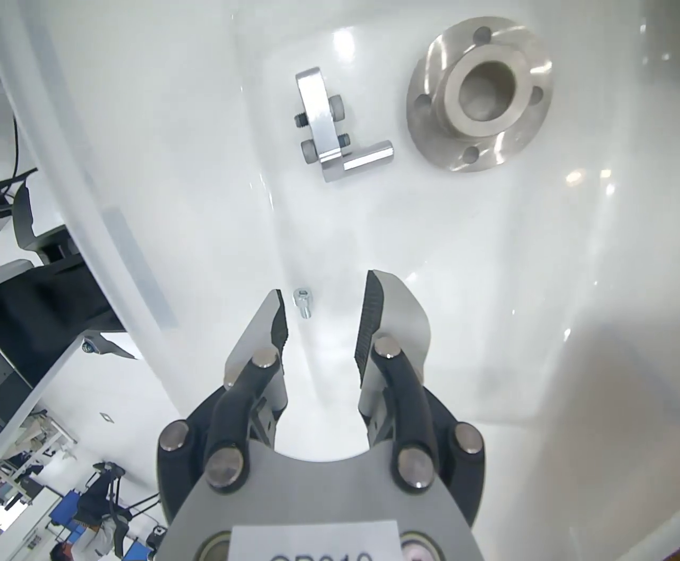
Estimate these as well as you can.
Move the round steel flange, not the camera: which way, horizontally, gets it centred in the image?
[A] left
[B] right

A

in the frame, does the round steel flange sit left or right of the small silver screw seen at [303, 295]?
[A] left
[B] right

B

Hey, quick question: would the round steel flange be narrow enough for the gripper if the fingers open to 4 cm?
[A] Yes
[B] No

B

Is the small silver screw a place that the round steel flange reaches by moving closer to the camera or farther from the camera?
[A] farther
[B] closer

A

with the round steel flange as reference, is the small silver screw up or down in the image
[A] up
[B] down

B

